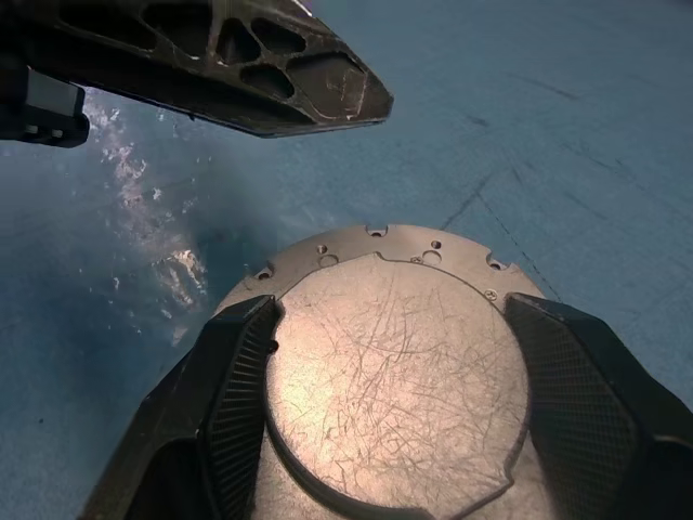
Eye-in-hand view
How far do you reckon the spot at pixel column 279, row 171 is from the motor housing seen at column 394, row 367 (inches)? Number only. 4.8
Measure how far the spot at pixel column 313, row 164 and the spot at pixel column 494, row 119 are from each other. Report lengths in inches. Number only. 4.0
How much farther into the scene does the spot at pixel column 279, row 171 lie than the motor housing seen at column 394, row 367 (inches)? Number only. 3.9
